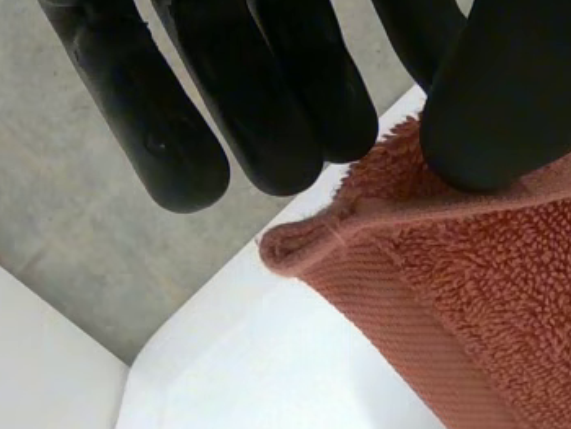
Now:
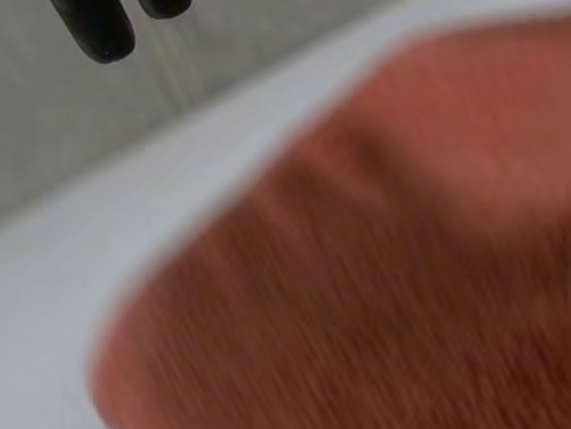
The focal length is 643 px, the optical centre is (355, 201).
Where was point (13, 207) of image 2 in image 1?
[388, 101]
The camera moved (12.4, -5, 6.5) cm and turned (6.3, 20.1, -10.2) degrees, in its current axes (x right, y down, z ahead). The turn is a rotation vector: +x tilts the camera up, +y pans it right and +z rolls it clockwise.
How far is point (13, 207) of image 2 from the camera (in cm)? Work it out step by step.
In image 1: (388, 101)
Lens distortion: small
Without the rotation = (388, 101) rotated by (-6.3, -20.1, 10.2) degrees = (170, 157)
Parallax in x = 170 - 13 = 157 px
Pixels from centre = 170 - 355 = -185 px
Depth = (focal length * move right - pixels from centre * move ahead) / parallax = (643 * 12.4 - (-185) * 6.5) / 157 = (7973.2 - (-1202.5)) / 157 = 9175.7 / 157 = 58.4 cm
